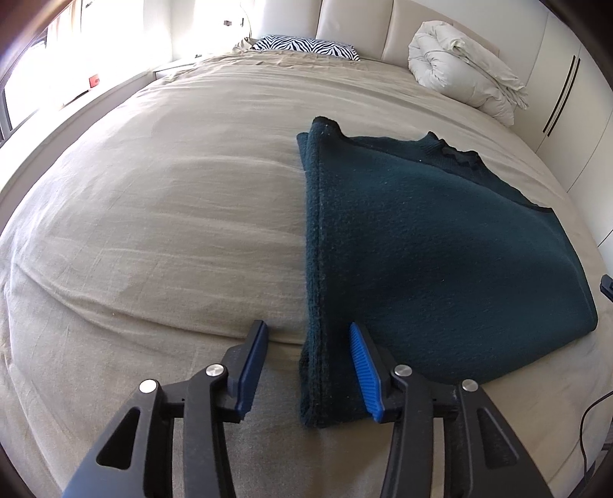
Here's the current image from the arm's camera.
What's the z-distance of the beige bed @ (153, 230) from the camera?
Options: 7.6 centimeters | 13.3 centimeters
13.3 centimeters
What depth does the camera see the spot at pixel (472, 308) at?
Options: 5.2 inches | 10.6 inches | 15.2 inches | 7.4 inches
5.2 inches
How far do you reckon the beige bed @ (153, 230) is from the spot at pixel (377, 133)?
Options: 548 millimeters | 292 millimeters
292 millimeters
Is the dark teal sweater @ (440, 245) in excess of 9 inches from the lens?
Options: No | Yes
No
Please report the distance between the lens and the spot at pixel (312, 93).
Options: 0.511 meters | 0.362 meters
0.362 meters
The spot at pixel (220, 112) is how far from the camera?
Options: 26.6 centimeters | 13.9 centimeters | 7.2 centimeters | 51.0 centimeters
26.6 centimeters
